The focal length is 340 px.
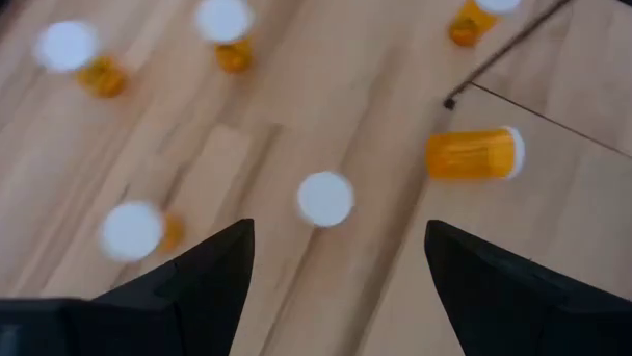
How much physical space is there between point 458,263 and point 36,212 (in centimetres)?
38.1

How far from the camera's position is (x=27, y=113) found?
33.2cm

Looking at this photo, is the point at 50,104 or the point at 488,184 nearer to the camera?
the point at 488,184

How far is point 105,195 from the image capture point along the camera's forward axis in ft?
1.066

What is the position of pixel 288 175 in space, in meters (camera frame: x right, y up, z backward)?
(-0.028, 0.003, -0.342)

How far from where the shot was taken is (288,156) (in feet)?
1.133

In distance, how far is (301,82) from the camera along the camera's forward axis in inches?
14.18

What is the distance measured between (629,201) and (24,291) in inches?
22.79

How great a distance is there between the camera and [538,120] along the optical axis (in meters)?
0.323

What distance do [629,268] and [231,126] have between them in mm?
414

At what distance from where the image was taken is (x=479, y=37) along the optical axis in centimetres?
37.3

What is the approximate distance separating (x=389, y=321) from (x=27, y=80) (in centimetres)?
42.0

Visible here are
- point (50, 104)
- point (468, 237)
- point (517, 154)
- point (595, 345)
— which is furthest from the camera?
point (50, 104)

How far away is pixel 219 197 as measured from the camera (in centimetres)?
33.3

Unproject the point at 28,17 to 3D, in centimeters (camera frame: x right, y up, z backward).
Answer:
(-30.0, 16.8, -35.0)

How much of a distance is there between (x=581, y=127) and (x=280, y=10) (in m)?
0.363

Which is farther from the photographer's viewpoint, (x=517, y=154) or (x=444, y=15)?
(x=444, y=15)

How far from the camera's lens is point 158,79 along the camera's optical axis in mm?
349

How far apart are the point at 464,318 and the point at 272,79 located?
31.8 centimetres

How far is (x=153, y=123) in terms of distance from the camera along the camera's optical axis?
0.341 meters

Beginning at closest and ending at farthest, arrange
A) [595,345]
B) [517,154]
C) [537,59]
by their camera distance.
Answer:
[595,345] < [517,154] < [537,59]

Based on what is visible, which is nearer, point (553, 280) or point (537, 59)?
point (553, 280)

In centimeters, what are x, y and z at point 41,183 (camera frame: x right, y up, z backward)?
(-26.6, -0.6, -32.2)
